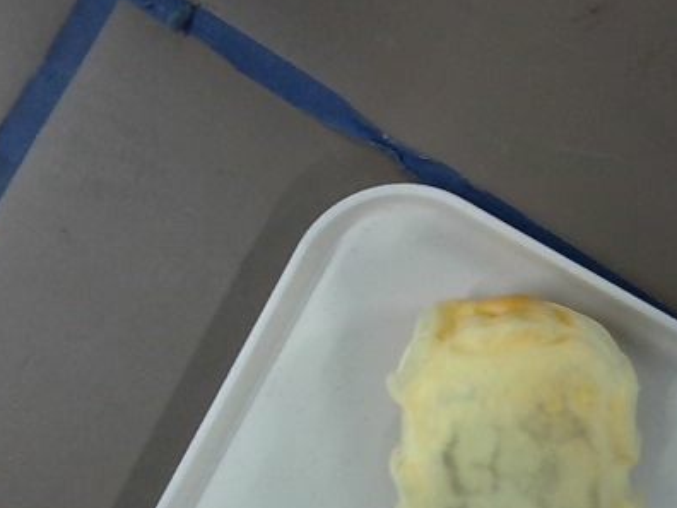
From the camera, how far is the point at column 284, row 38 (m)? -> Maybe 0.237 metres.
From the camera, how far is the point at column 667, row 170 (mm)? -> Its depth is about 237 millimetres.
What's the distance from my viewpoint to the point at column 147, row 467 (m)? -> 0.247 metres.
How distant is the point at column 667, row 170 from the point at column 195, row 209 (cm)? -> About 14.3 centimetres, straight-line.
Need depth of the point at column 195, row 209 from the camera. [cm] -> It's roughly 24.1 centimetres from the lens.
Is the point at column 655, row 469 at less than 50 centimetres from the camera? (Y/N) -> Y
